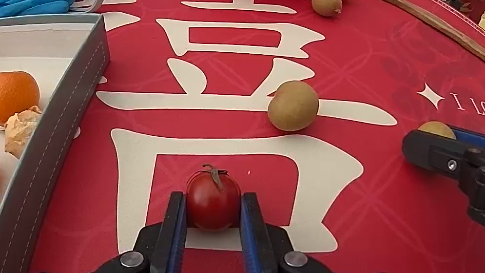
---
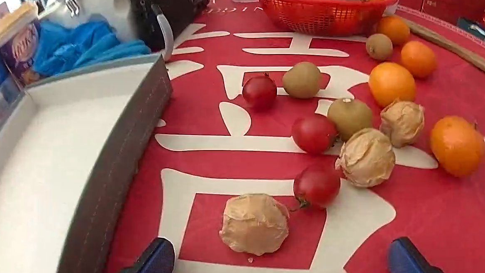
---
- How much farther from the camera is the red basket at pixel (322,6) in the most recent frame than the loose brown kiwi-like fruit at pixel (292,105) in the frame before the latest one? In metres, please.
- 0.049 meters
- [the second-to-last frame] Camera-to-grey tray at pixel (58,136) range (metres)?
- 0.131 meters
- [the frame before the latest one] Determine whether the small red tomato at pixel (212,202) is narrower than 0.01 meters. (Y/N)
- N
